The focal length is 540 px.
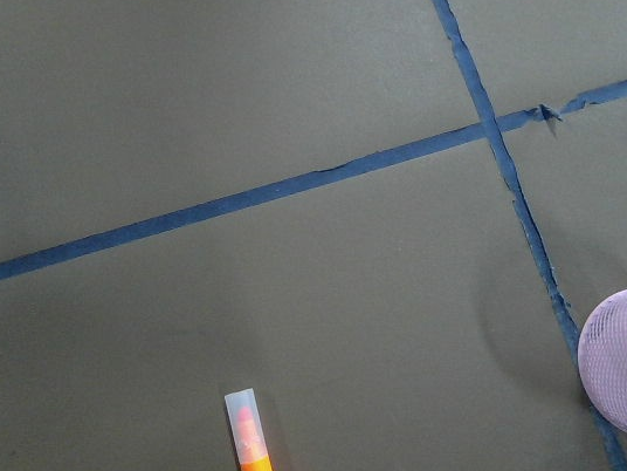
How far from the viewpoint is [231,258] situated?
31.6 cm

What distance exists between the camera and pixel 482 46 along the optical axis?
33.9cm

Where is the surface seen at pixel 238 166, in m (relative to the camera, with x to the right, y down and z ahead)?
(-0.045, -0.041, 0.327)

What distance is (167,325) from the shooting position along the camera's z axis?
12.19 inches

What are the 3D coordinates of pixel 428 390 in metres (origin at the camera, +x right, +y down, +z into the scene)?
(0.064, 0.086, 0.299)

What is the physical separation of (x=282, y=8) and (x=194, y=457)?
0.894 feet

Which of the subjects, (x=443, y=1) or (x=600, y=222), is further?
(x=443, y=1)

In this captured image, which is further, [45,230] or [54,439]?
[45,230]

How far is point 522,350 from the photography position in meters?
0.302

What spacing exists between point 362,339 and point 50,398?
17.4cm

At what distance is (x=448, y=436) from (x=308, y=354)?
0.289 feet

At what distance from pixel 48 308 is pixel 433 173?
0.773 ft

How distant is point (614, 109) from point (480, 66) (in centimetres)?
8.6

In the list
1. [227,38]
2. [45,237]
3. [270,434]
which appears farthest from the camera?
[227,38]

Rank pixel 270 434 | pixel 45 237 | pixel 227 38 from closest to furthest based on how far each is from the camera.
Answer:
pixel 270 434, pixel 45 237, pixel 227 38

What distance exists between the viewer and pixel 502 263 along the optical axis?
31.2 cm

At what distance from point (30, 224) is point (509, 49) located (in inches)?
12.17

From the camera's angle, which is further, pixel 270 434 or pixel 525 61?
pixel 525 61

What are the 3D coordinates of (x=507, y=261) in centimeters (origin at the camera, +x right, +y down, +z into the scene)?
(11.2, 1.5, 31.2)

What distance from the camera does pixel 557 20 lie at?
13.45 inches

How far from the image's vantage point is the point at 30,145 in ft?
1.090

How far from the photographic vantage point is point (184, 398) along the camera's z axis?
302 millimetres

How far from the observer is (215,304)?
31.1 centimetres
